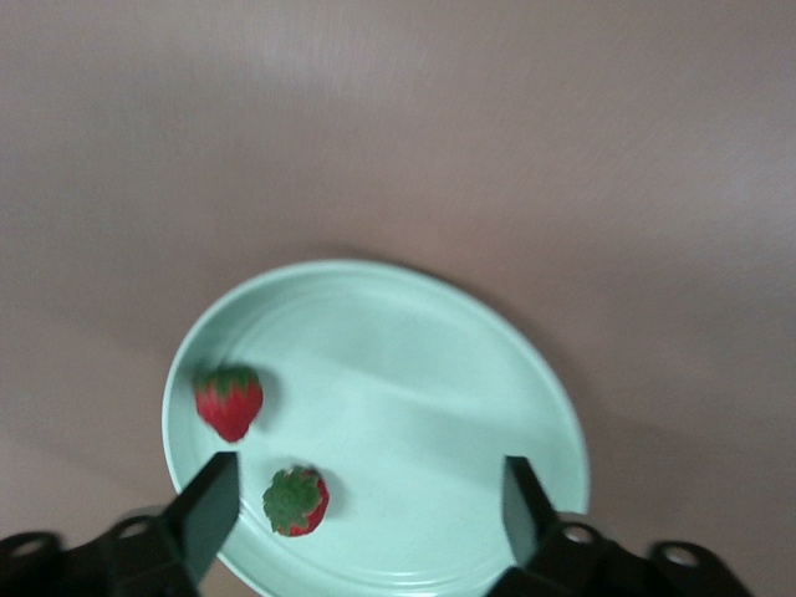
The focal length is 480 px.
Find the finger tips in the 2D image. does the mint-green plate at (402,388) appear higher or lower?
The mint-green plate at (402,388) is higher in the 2D image.
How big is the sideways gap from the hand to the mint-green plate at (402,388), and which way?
1.0 centimeters right, roughly.
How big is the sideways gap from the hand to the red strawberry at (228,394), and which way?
7.2 centimeters left, roughly.
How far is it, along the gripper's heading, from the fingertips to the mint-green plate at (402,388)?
The mint-green plate at (402,388) is 6.4 centimeters ahead.
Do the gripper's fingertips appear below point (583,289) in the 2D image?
Yes.
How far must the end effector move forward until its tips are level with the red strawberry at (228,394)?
6.6 centimeters.
